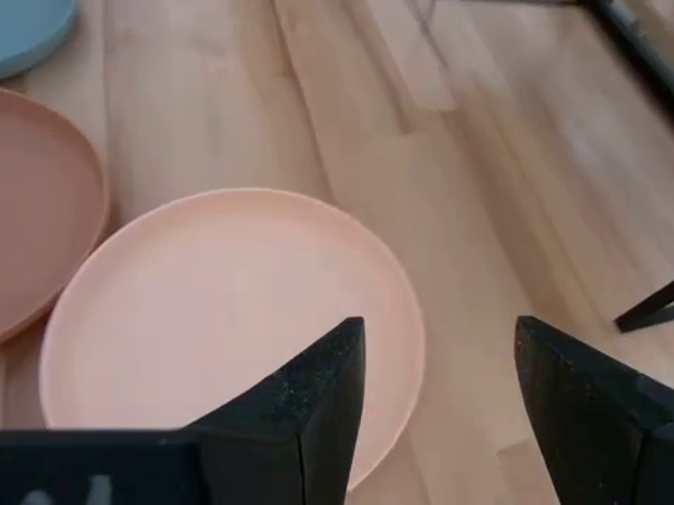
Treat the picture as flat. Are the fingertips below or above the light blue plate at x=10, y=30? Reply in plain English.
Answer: The fingertips appear below the light blue plate at x=10, y=30 in the picture.
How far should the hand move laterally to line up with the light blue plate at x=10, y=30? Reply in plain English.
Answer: 29.3 centimeters left to line up with the light blue plate at x=10, y=30.
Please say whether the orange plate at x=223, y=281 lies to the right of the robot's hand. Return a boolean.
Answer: false
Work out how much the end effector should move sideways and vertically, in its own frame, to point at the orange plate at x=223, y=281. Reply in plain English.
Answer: In the gripper's frame, pointing the fingers straight at the orange plate at x=223, y=281 calls for a shift of 11.7 centimeters left and 5.3 centimeters down.
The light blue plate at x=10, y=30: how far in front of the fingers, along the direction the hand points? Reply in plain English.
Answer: 26.3 centimeters more.
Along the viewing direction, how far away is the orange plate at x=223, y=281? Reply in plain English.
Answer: Its depth is about 26.8 centimeters.
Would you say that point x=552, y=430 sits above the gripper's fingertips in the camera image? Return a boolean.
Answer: False.
